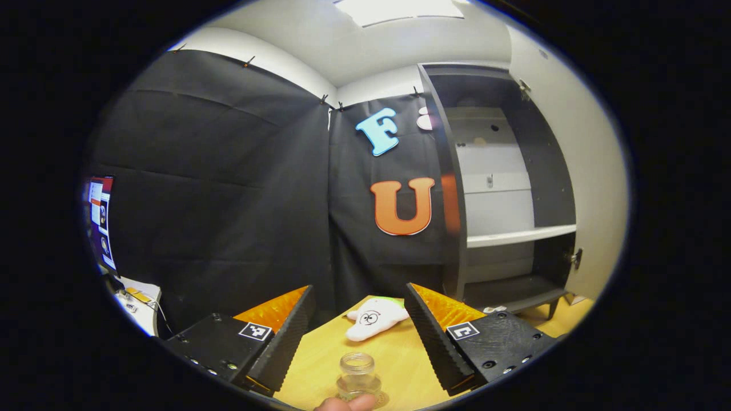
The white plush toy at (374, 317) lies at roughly 43.1cm from the camera.
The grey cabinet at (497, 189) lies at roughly 52.1cm from the camera.
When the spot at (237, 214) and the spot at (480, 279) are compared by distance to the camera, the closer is the spot at (480, 279).
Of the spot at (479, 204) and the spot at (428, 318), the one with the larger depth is the spot at (479, 204).
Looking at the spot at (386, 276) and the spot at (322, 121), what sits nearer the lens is the spot at (386, 276).
